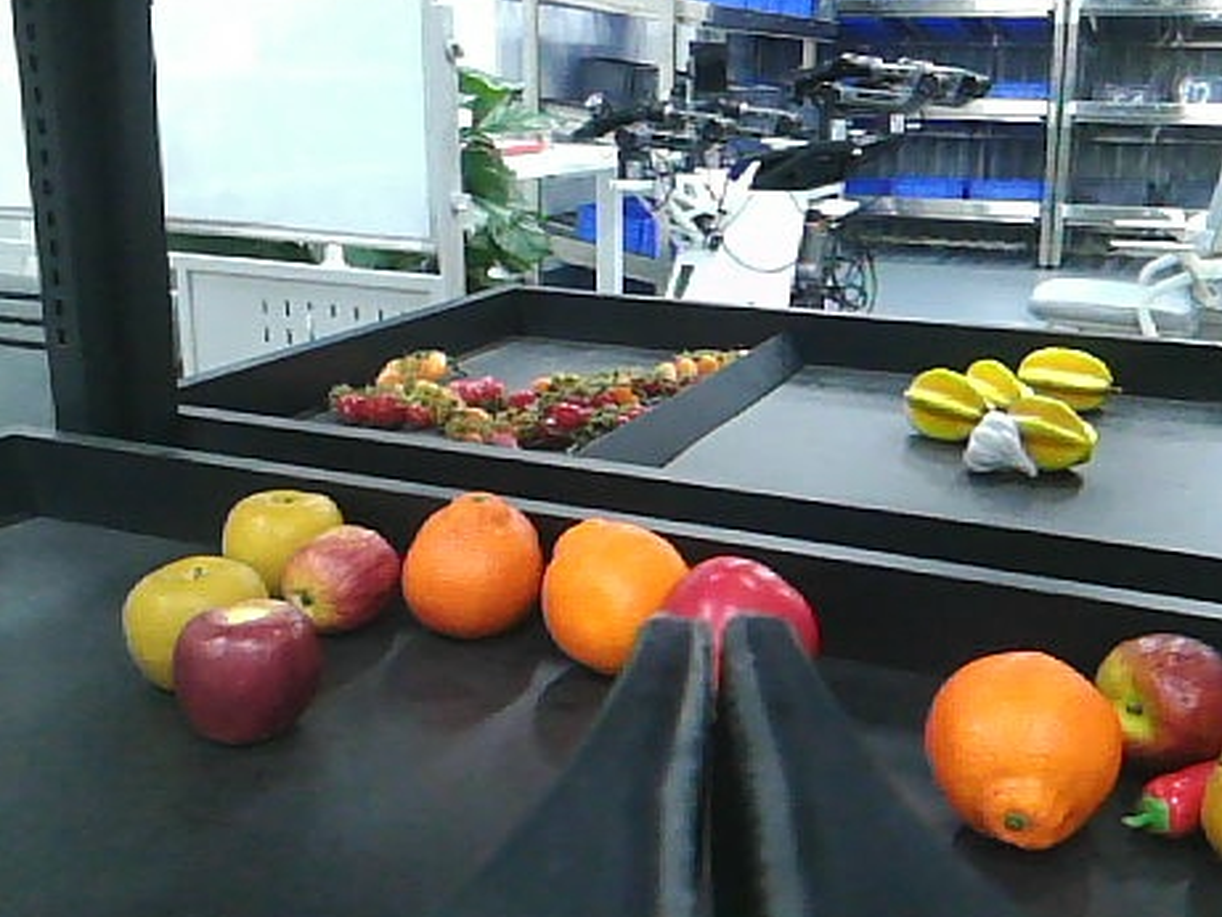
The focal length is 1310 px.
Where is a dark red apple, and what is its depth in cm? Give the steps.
Location: (343, 573)
Opposite edges: (307, 540), (380, 613)
Size in the image = √((380 − 307)² + (613 − 540)²) = 103 px
Physical size ≈ 6.9 cm
Distance from the camera = focal length × physical size / size in the image = 1310 × 6.9 / 103 = 87.8 cm
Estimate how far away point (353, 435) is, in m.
1.109
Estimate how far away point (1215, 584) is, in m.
0.861
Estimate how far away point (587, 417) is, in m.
1.349
